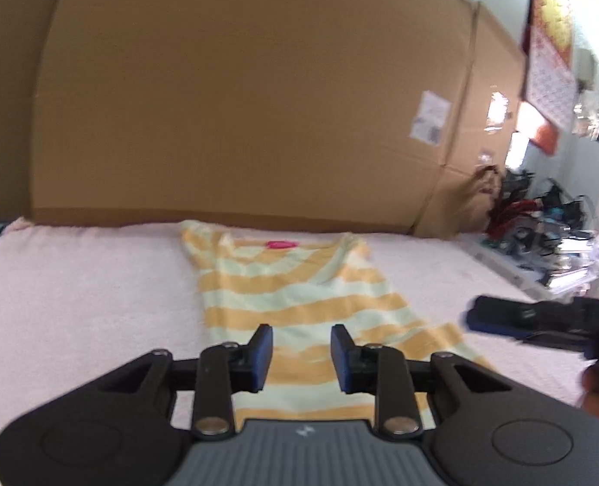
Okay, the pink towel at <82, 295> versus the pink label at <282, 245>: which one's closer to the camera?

pink towel

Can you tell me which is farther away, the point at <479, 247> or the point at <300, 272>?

point at <479, 247>

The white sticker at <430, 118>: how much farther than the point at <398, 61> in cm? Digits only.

7.6

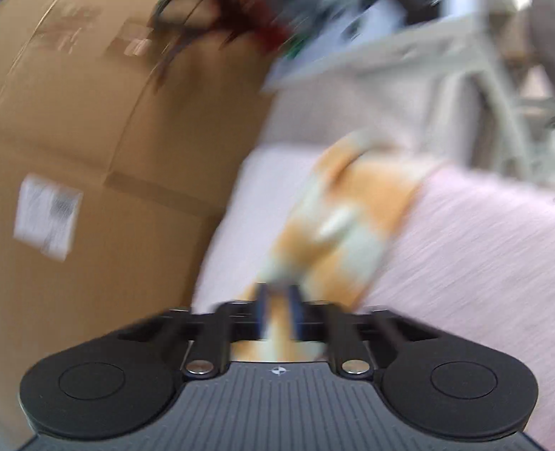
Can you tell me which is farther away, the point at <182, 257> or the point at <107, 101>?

point at <182, 257>

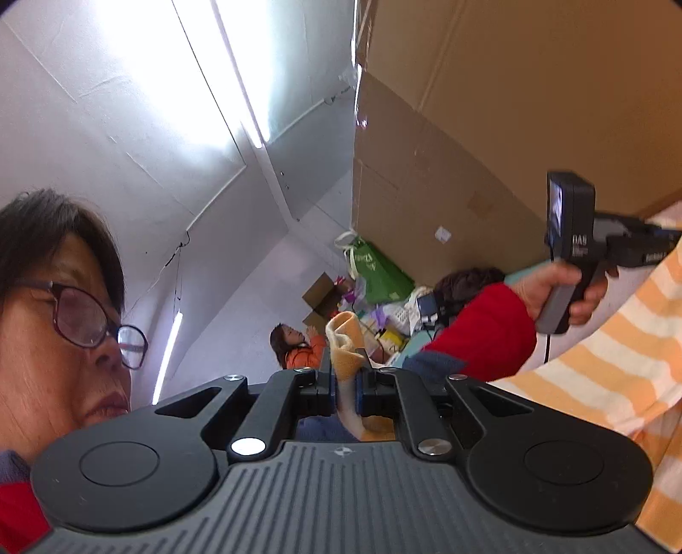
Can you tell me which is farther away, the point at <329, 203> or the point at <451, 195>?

point at <329, 203>

